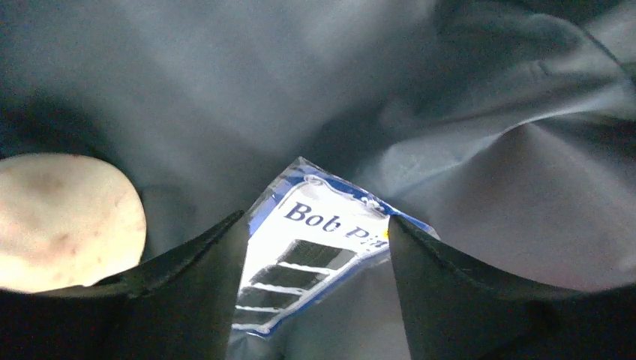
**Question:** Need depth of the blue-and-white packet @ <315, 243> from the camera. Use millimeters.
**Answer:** Roughly 170 mm

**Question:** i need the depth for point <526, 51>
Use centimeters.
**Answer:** Roughly 11.6 cm

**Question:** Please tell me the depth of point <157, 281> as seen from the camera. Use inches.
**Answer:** Roughly 2.8 in

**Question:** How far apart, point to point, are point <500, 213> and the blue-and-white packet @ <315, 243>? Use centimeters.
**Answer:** Roughly 9.0 cm

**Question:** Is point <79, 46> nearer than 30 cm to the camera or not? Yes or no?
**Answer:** Yes

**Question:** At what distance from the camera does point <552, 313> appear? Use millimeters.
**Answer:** Roughly 46 mm

